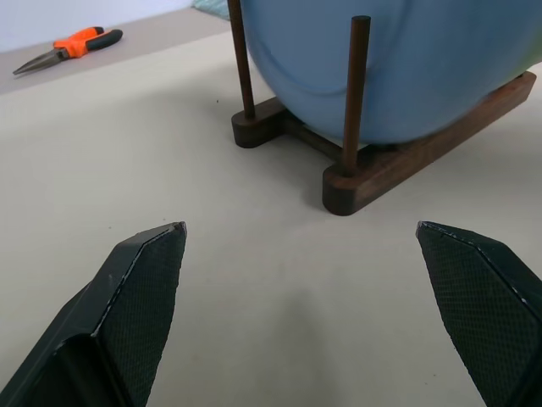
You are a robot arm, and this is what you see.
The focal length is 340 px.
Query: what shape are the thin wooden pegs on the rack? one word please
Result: cylindrical
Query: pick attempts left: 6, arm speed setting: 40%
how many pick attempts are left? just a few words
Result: 6 attempts left
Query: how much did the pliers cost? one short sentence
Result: i can't tell the price from the photo.
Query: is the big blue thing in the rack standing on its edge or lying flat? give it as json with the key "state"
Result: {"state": "standing on its edge"}
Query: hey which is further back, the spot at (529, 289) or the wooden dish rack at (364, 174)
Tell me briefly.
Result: It's the wooden dish rack at (364, 174).
